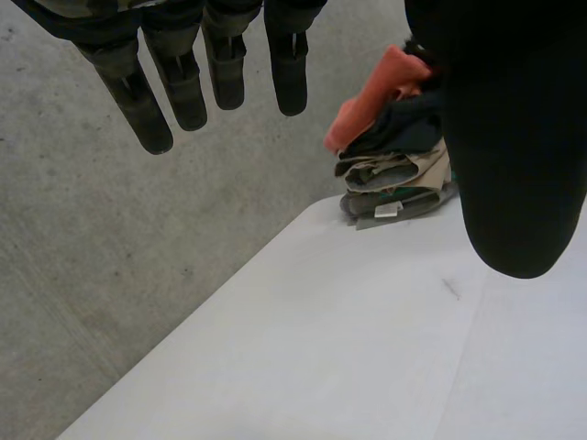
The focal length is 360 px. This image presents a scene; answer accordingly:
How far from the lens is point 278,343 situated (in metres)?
0.480

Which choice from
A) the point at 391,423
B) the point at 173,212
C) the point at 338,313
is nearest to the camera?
the point at 391,423

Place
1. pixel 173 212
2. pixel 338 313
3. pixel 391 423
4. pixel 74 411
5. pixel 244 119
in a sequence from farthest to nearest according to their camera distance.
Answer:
pixel 244 119
pixel 173 212
pixel 74 411
pixel 338 313
pixel 391 423

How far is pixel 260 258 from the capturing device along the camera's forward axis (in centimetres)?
82.6

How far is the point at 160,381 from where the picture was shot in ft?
1.770

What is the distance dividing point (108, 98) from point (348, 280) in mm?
552

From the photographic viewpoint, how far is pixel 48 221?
577mm

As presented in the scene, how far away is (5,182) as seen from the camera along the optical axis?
54.4cm

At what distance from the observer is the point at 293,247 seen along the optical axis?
785 millimetres

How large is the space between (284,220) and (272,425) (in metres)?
0.633

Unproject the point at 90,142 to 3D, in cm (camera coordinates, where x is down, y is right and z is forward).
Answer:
(-14.4, -36.4, 63.7)

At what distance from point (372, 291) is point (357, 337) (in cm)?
8.6

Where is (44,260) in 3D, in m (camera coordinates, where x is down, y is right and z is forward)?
(0.060, -0.396, 0.566)

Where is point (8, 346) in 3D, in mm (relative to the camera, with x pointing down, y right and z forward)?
(180, -417, 521)

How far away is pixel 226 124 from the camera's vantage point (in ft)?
2.819

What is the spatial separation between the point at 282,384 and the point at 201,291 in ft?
1.306

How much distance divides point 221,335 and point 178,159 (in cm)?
38.3

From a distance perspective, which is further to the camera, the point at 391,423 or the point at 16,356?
the point at 16,356

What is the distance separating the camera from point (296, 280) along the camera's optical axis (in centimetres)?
62.2

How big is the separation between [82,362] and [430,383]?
546 mm

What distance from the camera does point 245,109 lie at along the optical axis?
2.978ft

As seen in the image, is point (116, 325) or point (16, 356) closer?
point (16, 356)

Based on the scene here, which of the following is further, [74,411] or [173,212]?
[173,212]
